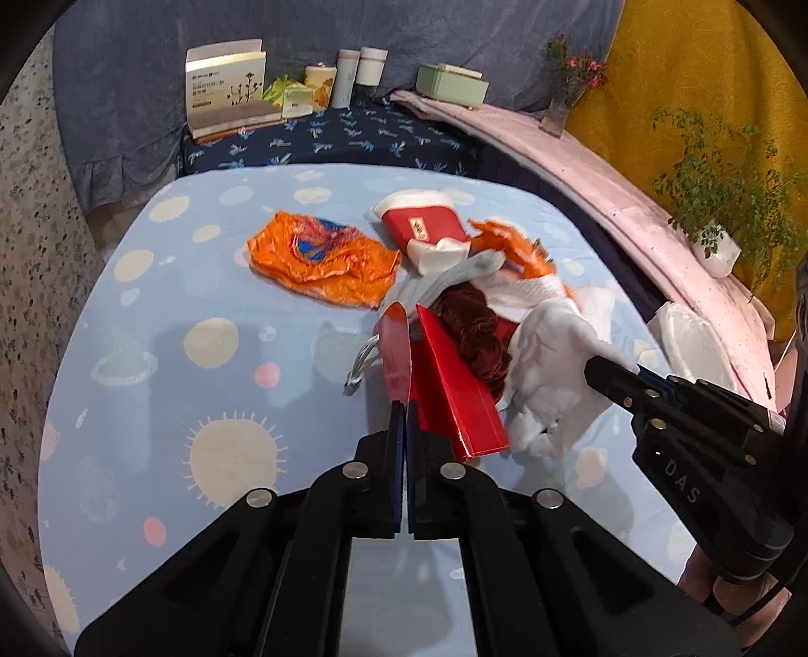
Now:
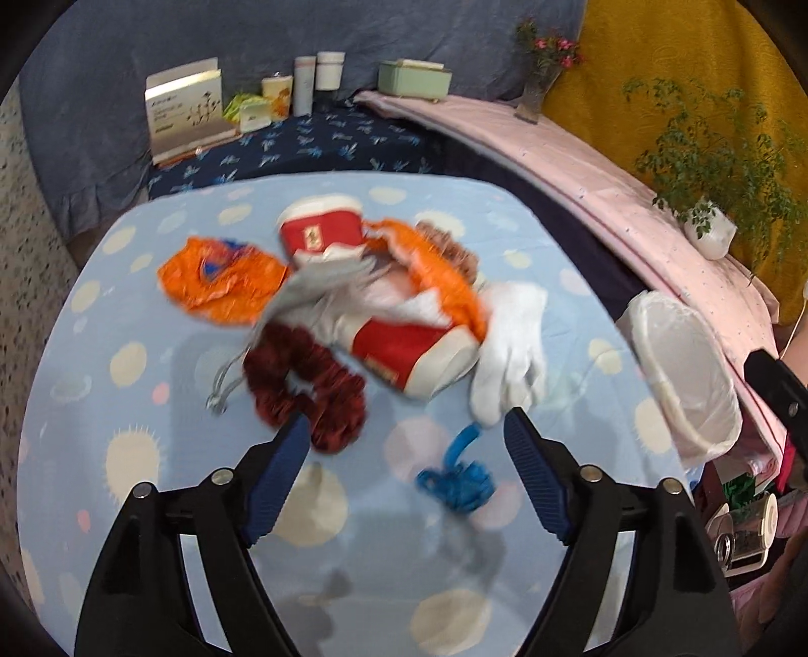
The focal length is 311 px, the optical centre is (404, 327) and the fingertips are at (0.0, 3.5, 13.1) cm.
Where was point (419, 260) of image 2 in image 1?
[536, 262]
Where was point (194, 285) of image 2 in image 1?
[293, 261]
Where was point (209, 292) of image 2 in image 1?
[321, 270]
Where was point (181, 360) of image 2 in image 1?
[289, 339]
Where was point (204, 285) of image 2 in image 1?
[304, 262]
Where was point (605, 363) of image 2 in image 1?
[646, 358]
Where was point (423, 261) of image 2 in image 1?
[539, 263]
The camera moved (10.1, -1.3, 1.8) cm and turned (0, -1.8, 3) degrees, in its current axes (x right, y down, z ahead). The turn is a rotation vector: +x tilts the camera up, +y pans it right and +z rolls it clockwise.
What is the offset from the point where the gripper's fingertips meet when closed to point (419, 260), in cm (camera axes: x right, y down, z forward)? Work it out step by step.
Match in image 1: (536, 262)
Lens distortion: too large to triangulate
Depth ~ 21.1 cm
Right of the camera ~ 1.0 cm
Down from the camera ~ -4.7 cm
From the fingertips = (right, down, depth) - fingertips = (1.0, -4.7, 21.1) - (0.0, 3.5, 13.1) = (1.0, -8.2, 8.0) cm
Between the fingers? no
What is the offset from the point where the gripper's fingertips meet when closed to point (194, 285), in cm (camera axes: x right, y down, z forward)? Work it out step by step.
Match in image 1: (293, 261)
Lens distortion: too large to triangulate
Depth ~ 23.5 cm
Right of the camera ~ -19.2 cm
Down from the camera ~ -3.8 cm
From the fingertips = (right, down, depth) - fingertips = (-19.2, -3.8, 23.5) - (0.0, 3.5, 13.1) = (-19.2, -7.3, 10.4) cm
Between the fingers? no
